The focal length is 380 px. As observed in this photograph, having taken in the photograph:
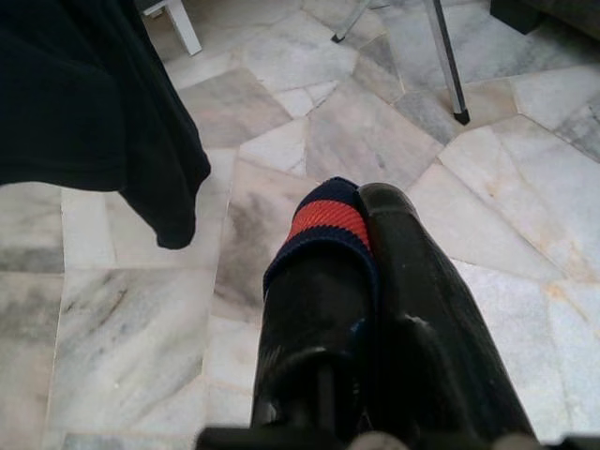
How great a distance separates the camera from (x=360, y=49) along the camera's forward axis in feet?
3.332

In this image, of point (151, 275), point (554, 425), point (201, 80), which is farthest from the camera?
point (201, 80)

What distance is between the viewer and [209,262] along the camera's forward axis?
2.641 feet

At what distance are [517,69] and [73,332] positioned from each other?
1.180 m

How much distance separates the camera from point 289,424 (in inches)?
2.90

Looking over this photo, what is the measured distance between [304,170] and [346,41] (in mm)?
426

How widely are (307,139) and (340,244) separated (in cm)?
87.1

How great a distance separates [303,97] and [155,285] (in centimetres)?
57.7

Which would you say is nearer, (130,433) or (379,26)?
(130,433)

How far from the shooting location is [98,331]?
770mm

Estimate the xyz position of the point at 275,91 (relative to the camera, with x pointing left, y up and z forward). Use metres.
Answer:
(0.067, 0.340, 0.989)

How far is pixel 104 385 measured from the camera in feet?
2.376

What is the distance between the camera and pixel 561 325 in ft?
2.237

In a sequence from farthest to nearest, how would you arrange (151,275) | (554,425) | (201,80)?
(201,80)
(151,275)
(554,425)

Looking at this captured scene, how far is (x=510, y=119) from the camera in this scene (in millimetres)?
869

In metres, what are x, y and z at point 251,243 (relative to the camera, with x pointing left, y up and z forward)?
(0.105, -0.048, 0.813)

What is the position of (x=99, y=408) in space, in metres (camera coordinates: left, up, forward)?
(0.379, -0.354, 0.708)

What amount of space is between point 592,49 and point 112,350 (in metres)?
1.294

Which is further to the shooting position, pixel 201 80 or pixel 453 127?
pixel 201 80

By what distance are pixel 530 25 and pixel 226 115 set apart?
0.800 metres

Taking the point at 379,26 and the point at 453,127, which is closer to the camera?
the point at 453,127

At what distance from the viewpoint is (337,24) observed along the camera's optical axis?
3.510 feet

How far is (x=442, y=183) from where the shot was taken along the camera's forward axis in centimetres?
82.2
